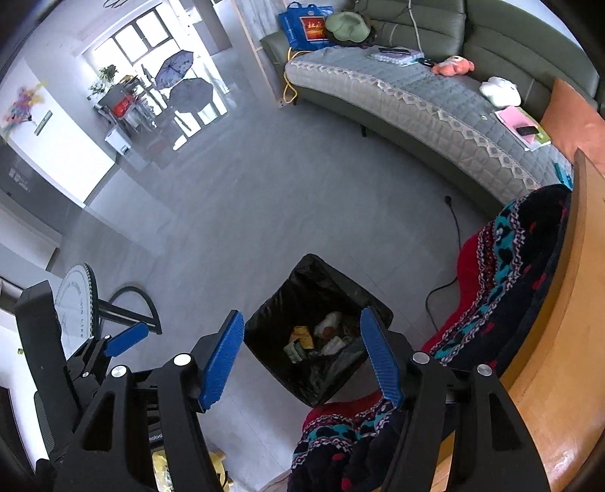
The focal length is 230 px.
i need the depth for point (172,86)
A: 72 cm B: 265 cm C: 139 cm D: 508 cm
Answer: B
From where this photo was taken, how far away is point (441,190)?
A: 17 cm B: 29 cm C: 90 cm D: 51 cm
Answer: C
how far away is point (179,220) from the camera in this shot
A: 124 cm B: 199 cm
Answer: A
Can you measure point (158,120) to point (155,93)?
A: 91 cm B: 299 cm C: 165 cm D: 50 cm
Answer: A
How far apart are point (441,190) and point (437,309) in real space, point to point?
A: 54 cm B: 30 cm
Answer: A
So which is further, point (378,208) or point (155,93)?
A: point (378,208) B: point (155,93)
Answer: B
